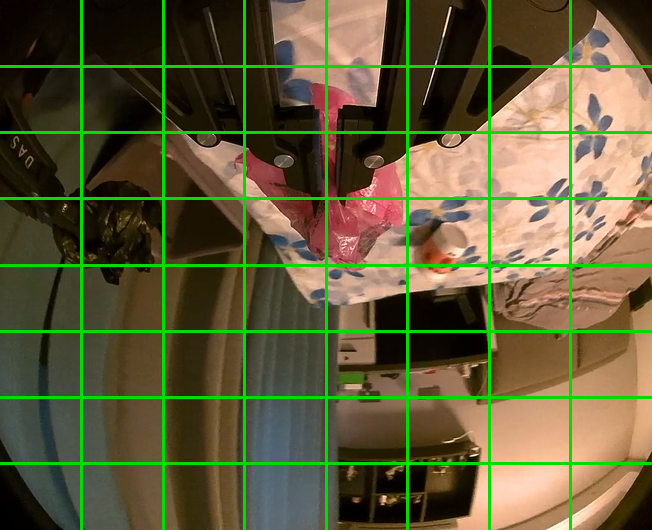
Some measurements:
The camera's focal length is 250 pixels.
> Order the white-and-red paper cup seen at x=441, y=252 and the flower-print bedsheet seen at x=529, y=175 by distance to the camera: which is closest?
flower-print bedsheet
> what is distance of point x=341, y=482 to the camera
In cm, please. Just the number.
128
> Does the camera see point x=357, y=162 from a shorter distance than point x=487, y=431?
Yes
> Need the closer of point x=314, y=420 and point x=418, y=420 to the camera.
point x=314, y=420
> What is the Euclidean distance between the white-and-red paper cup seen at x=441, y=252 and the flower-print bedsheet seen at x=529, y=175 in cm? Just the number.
18
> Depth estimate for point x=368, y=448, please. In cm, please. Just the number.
149
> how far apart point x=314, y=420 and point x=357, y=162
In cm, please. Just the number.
106
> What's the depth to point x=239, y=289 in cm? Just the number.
55
